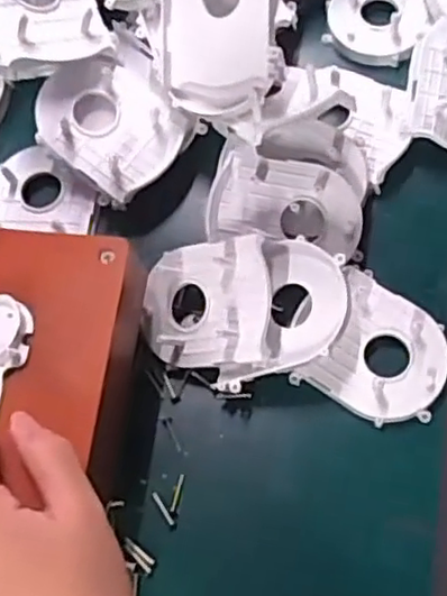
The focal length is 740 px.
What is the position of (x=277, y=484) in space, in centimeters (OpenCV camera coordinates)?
(2.8, 9.4, 37.8)

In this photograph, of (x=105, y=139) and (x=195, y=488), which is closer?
(x=195, y=488)

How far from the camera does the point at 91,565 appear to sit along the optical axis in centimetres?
28.8

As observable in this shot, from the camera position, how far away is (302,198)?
400 mm

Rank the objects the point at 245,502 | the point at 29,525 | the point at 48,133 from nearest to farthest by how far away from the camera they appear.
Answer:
the point at 29,525 → the point at 245,502 → the point at 48,133

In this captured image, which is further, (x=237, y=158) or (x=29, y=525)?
(x=237, y=158)

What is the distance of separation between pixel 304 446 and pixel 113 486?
9.9 cm

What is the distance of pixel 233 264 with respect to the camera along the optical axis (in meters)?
0.379

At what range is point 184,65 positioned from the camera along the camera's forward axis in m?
0.406

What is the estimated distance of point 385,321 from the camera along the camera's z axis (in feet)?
1.279

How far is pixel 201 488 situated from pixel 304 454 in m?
0.055

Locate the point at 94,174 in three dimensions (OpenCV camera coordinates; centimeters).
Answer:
(-7.2, -6.9, 42.1)

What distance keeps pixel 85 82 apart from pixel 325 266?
175 millimetres

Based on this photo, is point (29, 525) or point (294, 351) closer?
point (29, 525)

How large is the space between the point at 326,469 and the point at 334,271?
3.99 inches

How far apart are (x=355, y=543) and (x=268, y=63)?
0.798ft

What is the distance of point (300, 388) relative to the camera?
1.295ft

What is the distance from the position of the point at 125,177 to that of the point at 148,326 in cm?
8.6

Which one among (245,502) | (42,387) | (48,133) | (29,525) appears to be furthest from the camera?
(48,133)

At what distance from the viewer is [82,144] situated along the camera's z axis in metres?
0.421

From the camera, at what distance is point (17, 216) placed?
1.436 ft

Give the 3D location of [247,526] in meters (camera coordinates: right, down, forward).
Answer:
(0.012, 0.113, 0.371)

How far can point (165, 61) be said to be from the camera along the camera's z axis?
0.411 meters
